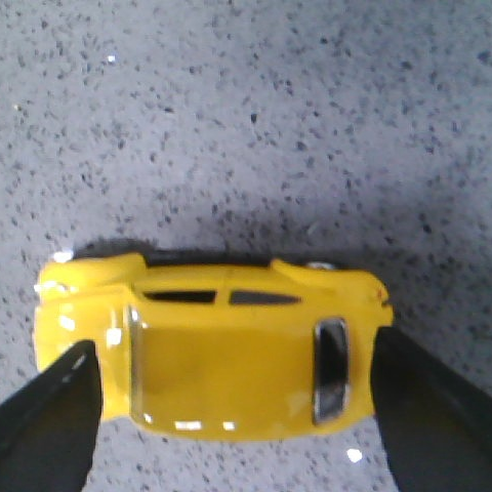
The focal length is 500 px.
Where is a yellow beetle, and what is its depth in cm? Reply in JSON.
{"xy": [227, 353], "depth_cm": 12.3}
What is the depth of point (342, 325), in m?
0.13
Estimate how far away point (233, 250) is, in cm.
15.7
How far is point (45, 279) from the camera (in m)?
0.14
